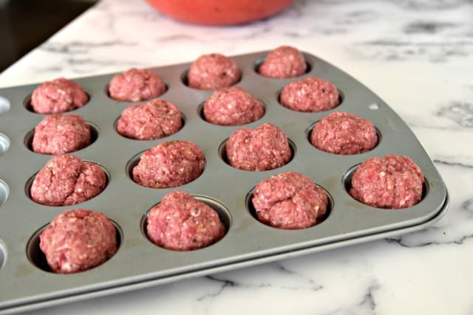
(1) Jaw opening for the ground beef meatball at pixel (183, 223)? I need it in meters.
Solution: I'd estimate 0.040m.
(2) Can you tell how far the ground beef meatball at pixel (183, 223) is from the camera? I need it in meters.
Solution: The ground beef meatball at pixel (183, 223) sits about 0.452m away.
